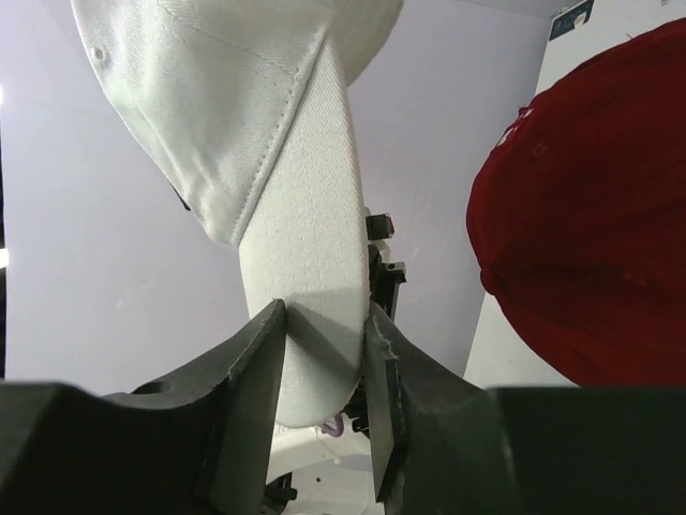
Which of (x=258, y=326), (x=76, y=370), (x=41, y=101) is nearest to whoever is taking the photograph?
(x=258, y=326)

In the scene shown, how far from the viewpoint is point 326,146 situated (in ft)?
0.410

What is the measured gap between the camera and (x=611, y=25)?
55.8 centimetres

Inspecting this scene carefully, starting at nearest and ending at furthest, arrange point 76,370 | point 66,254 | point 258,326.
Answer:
point 258,326 → point 66,254 → point 76,370

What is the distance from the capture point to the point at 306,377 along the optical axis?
154mm

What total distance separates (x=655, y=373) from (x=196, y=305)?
0.806 metres

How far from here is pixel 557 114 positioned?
190mm

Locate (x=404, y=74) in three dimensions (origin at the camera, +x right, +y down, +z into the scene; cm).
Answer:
(11.2, -34.5, 76.2)

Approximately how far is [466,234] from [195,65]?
0.775m

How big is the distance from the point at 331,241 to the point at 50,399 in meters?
0.101

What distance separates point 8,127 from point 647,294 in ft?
3.156

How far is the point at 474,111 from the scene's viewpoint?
78.5cm

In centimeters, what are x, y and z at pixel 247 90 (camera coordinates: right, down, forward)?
(-3.0, -5.3, 12.8)

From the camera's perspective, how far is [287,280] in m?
0.145

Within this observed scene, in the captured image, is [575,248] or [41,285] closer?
[575,248]

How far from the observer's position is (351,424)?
1.395ft

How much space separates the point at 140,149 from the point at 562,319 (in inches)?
30.86

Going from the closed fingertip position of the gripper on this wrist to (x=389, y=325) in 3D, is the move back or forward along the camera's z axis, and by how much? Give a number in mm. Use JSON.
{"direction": "back", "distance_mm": 32}

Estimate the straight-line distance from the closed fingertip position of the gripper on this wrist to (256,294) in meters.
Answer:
0.028

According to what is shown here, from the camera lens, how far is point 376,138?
2.590 feet

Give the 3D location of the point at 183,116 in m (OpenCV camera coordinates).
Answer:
(-0.052, -0.048, 0.136)

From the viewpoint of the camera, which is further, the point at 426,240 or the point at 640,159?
the point at 426,240

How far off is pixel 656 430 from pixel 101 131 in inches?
35.34

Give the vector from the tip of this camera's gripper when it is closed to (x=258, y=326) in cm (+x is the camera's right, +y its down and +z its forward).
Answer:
(-1.7, 0.1, -3.5)

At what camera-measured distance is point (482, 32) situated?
751mm

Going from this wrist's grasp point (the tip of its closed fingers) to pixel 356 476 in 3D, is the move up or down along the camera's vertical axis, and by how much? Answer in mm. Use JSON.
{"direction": "down", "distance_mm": 281}

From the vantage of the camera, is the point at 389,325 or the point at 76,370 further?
the point at 76,370
